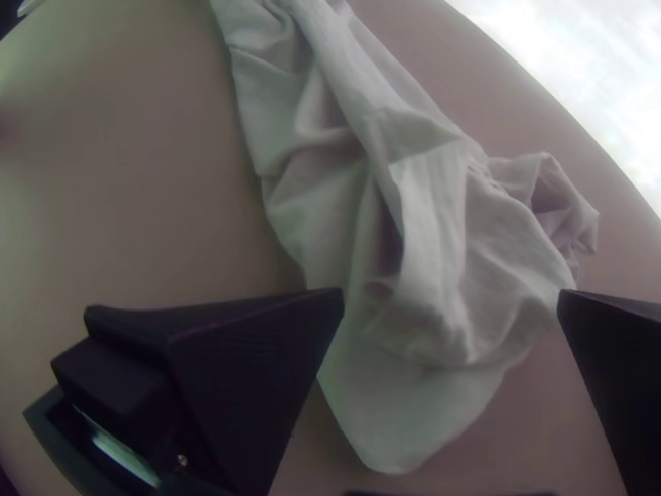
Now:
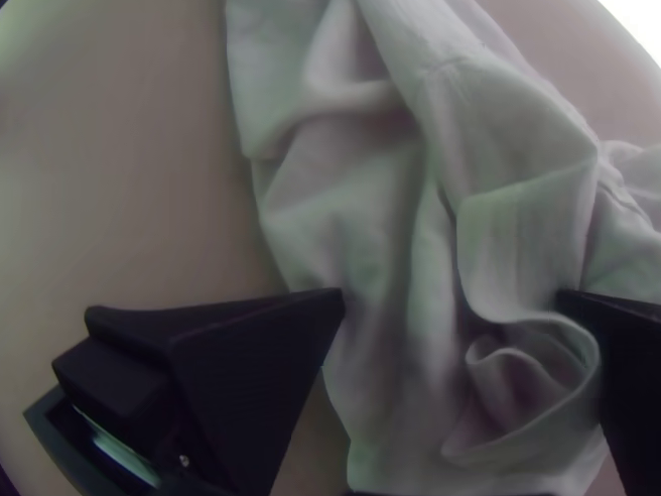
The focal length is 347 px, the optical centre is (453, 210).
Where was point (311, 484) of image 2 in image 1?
hidden
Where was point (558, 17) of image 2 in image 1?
[471, 74]
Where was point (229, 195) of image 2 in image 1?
[245, 200]
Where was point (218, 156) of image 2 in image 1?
[236, 176]
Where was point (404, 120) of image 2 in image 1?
[353, 151]
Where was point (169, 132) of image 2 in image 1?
[200, 159]
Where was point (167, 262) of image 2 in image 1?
[201, 242]
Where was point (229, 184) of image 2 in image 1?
[245, 193]
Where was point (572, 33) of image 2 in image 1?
[482, 85]
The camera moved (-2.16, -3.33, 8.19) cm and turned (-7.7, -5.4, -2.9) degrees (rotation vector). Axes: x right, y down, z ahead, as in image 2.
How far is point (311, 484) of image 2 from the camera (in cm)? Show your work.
In image 1: hidden, so can't triangulate
Depth: about 9.5 cm
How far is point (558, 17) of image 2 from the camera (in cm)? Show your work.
In image 1: (471, 74)
Lens distortion: too large to triangulate
Depth: about 21.6 cm
